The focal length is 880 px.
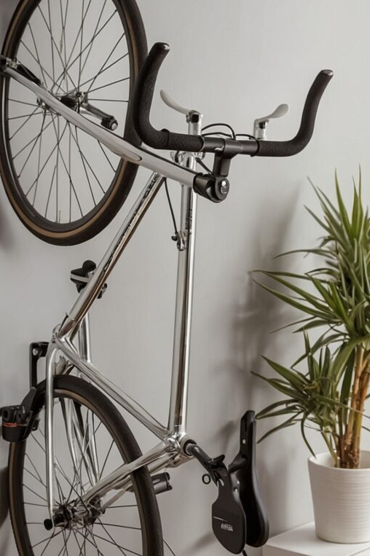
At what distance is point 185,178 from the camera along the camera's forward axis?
5.31 ft

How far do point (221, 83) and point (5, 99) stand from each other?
0.79 metres

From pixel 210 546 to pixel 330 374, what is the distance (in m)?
0.63

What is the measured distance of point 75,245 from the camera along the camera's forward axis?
2.11 m

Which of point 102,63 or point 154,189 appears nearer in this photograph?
point 154,189

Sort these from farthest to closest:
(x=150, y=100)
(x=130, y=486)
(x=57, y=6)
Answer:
(x=57, y=6)
(x=130, y=486)
(x=150, y=100)

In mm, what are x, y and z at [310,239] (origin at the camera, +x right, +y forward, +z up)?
(419, 2951, 129)

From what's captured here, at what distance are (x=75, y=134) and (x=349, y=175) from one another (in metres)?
1.24

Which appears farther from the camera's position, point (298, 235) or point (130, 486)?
point (298, 235)

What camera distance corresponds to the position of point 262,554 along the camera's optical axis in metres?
2.73

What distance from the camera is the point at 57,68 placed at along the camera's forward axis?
2166mm

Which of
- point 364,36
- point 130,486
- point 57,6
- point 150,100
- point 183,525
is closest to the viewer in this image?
point 150,100

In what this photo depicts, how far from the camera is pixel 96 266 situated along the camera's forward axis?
2.19 meters

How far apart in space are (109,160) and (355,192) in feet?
2.99

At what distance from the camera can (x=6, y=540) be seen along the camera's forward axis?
2128mm

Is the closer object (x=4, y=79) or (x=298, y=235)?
(x=4, y=79)

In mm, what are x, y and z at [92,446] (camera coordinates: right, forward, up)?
(-220, 2074, -399)

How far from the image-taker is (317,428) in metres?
2.92

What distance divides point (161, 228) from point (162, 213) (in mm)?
44

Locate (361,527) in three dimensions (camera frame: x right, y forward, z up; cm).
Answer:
(54, 268, -76)

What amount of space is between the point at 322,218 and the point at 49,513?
1.48 metres

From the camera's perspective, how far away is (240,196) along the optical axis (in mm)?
2679

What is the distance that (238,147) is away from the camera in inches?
64.7
